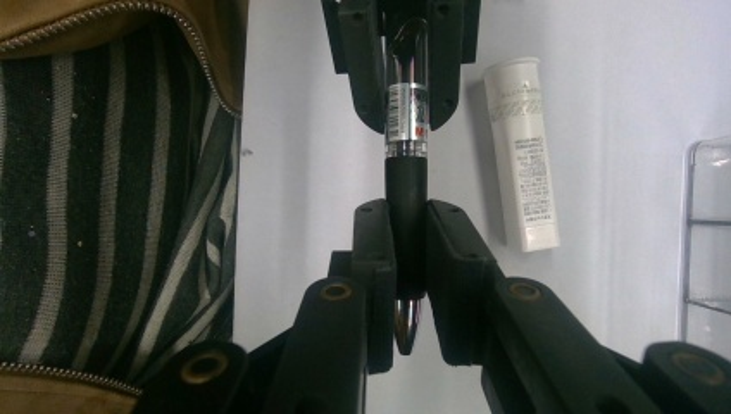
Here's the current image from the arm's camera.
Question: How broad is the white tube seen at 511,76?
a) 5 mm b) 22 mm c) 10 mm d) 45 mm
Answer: b

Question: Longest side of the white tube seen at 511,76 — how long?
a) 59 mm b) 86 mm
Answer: b

